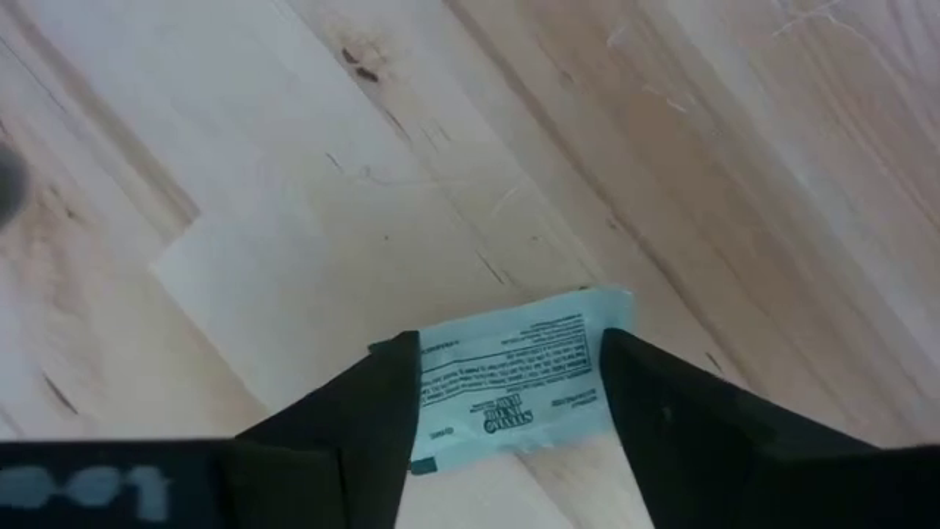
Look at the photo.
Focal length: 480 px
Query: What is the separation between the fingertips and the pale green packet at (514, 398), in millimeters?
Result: 11
